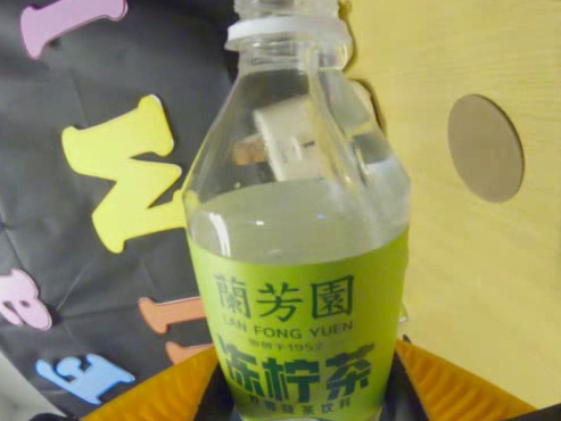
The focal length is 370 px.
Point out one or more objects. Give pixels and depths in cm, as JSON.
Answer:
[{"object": "bottle", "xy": [299, 254], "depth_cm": 7.9}, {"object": "coaster", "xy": [485, 147], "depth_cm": 29.9}]

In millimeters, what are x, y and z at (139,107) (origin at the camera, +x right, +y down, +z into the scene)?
(-310, -250, 724)

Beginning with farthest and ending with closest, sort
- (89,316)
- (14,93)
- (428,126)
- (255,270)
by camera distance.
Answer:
1. (89,316)
2. (14,93)
3. (428,126)
4. (255,270)

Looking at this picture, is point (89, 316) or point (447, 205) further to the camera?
point (89, 316)

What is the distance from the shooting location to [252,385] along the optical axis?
0.314ft

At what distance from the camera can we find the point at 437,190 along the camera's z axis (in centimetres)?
46.1

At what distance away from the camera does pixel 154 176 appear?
782mm

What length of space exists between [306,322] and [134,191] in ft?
2.59

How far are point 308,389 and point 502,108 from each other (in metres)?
0.28

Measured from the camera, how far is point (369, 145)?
8.5cm

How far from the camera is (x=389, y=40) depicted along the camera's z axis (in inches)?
16.28

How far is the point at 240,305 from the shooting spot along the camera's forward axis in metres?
0.09

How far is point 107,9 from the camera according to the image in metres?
0.63

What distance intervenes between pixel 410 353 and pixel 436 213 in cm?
42.0

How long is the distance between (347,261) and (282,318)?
2.2 centimetres

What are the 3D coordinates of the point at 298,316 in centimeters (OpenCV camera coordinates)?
(0.4, 2.8, 8.2)

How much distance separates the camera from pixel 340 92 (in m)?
0.09

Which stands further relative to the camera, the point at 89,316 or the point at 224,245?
the point at 89,316
